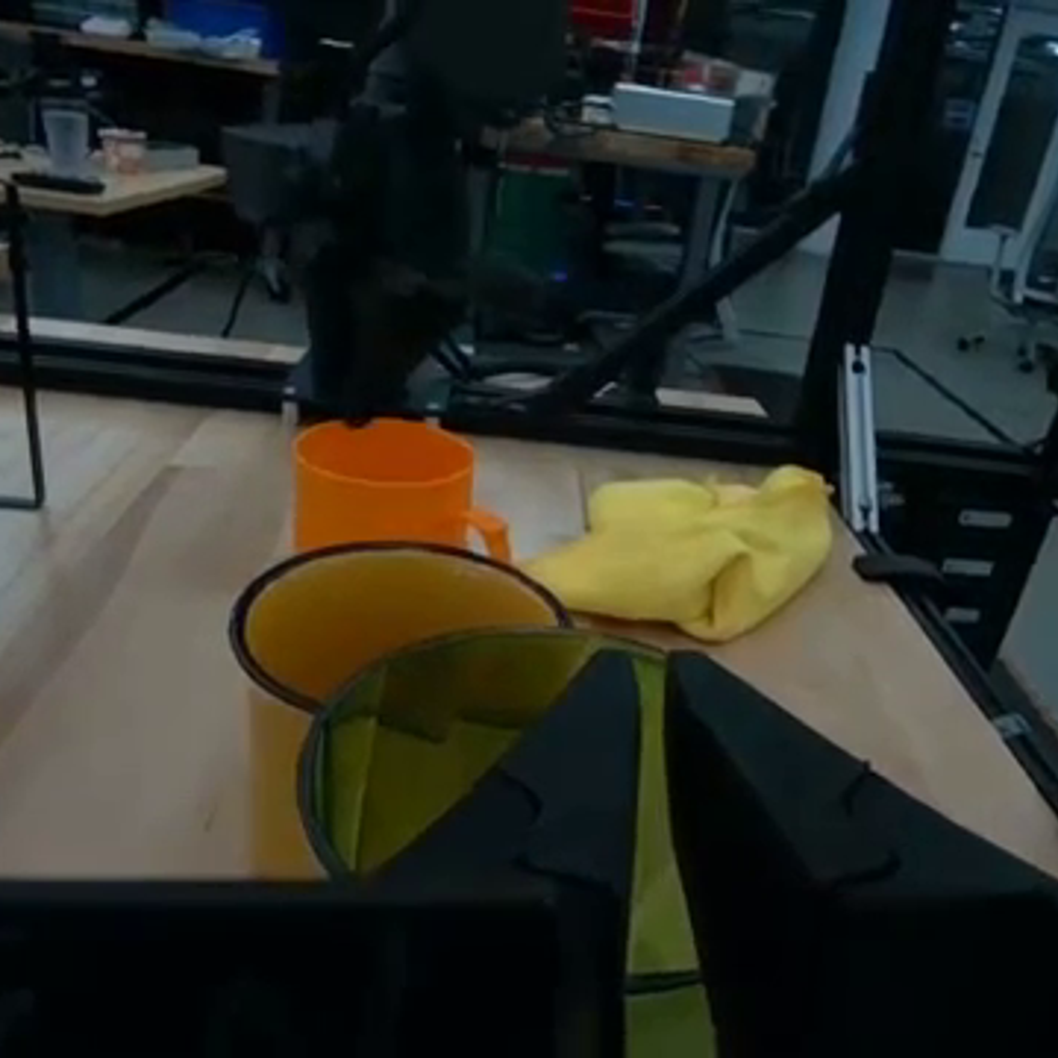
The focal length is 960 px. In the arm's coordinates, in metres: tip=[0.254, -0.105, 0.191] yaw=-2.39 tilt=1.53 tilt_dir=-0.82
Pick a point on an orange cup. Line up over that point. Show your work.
Orange cup: at (386, 471)
Spot straight below the gripper: below the picture
Offset right in the picture ≈ -0.088 m
Offset up in the picture ≈ 0.354 m
Picture right, in the arm's axes = (cos(yaw), sin(yaw)) = (cos(-2.39), sin(-2.39)) = (-0.731, -0.683)
Picture up, in the arm's axes = (-sin(yaw), cos(yaw)) = (0.683, -0.731)
Move = offset right × picture right + offset up × picture up = -0.088 × (-0.731, -0.683) + 0.354 × (0.683, -0.731) = (0.306, -0.199) m
Goal = tip + move = (0.254, -0.105) + (0.306, -0.199) = (0.560, -0.304) m
Distance to move = √(0.306² + (-0.199)²) = 0.365 m
Lined up to begin with (within 0.02 m)? 0.365 ≥ 0.02, so no
